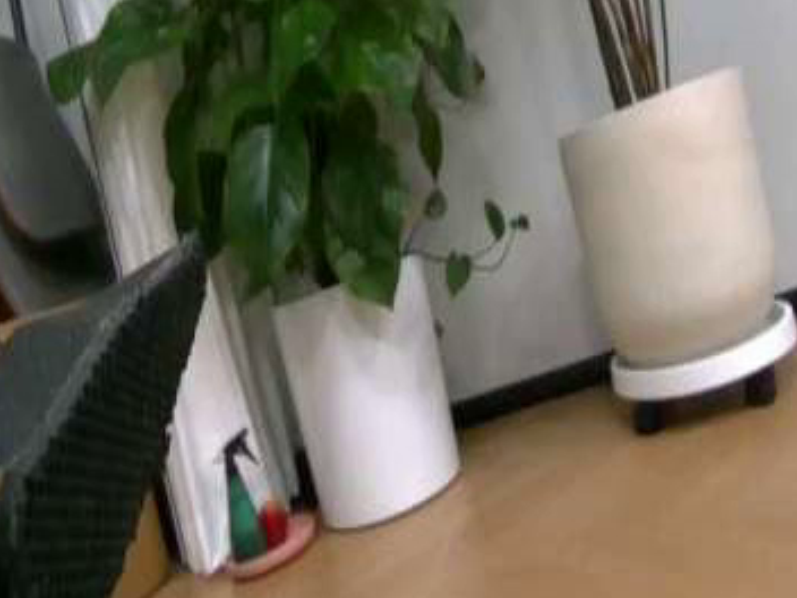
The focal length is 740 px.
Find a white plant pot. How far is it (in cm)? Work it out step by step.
Location: (365, 370)
Opposite edges: (297, 413), (443, 378)
Apparent size = sqrt((443 - 297)^2 + (413 - 378)^2) = 150 px
True size: about 34.4 cm
Depth = focal length * true size / apparent size = 740 * 34.4 / 150 = 169.7 cm
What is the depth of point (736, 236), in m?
1.447
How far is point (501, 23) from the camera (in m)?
2.038
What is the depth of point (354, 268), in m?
1.557
